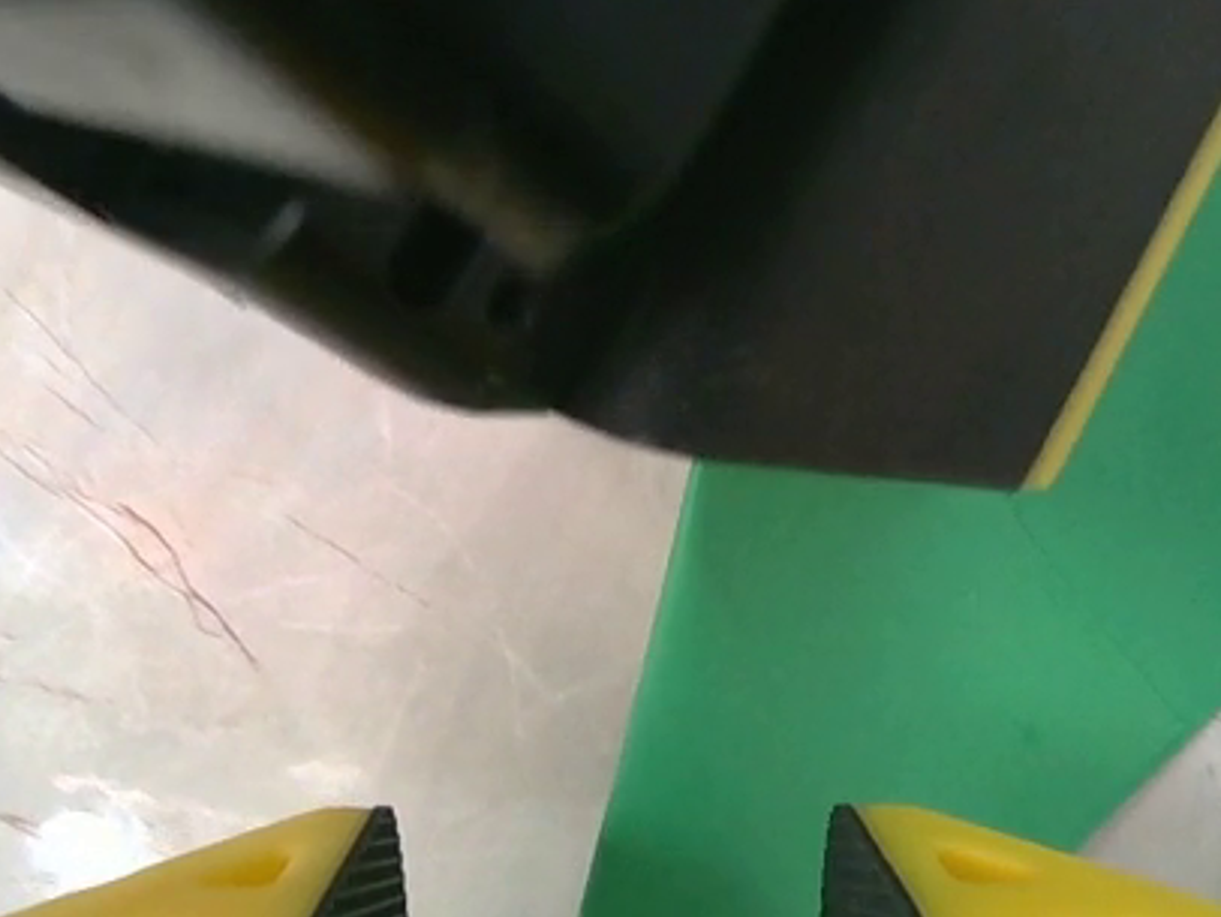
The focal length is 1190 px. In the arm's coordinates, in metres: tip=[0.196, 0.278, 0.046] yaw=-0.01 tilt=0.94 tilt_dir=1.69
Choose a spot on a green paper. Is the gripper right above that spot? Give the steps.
Green paper: pixel (984, 656)
Where the gripper would land: (674, 907)
Error right in the picture ≈ 0.036 m
Error up in the picture ≈ 0.025 m
Picture right, in the arm's axes = (cos(yaw), sin(yaw)) = (cos(-0.01), sin(-0.01)) = (1.000, -0.010)
Picture up, in the arm's axes = (-sin(yaw), cos(yaw)) = (0.010, 1.000)
Move = error right × picture right + error up × picture up = 0.036 × (1.000, -0.010) + 0.025 × (0.010, 1.000) = (0.036, 0.025) m
New position = tip + move = (0.196, 0.278) + (0.036, 0.025) = (0.232, 0.303) m
Length of the move = √(0.036² + 0.025²) = 0.044 m
Lined up (within 0.02 m)? 0.044 ≥ 0.02, so no
